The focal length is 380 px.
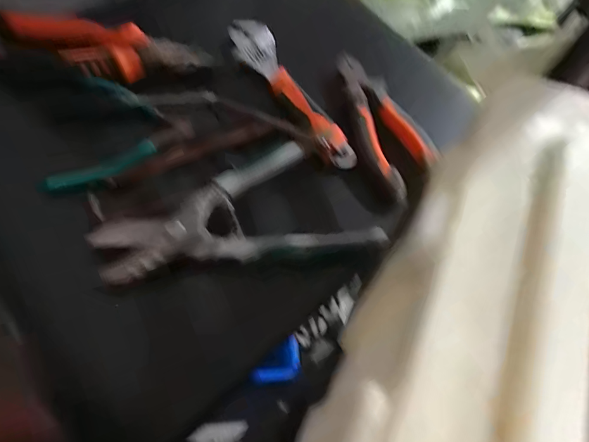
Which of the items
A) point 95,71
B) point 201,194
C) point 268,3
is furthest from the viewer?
point 268,3

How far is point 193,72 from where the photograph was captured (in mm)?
352

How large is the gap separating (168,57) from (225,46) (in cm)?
5.3

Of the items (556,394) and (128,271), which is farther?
(128,271)

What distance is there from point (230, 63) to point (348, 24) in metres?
0.417

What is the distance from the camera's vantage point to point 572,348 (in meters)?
0.097

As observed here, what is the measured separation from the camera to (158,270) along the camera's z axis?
252mm

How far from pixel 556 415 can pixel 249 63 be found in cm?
34.7

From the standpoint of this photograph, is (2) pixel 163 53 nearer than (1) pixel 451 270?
No

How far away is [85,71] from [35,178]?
0.979ft

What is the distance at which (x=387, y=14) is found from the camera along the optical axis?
0.614 m

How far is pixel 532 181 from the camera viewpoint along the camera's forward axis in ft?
0.419

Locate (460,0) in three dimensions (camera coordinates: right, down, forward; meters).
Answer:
(0.284, -0.377, 0.652)

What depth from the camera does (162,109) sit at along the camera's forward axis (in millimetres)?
335

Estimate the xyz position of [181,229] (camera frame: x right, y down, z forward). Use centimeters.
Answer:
(-7.6, 0.6, 25.8)

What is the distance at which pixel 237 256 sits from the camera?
261mm

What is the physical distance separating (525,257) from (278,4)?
1.804 feet

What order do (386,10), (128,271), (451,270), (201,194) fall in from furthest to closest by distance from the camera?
(386,10)
(201,194)
(128,271)
(451,270)

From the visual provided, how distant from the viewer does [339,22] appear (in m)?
0.668

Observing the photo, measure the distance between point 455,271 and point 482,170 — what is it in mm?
43

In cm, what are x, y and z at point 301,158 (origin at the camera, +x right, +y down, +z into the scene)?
(0.5, -4.9, 29.8)

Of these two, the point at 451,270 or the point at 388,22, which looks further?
the point at 388,22

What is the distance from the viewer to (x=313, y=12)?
616mm
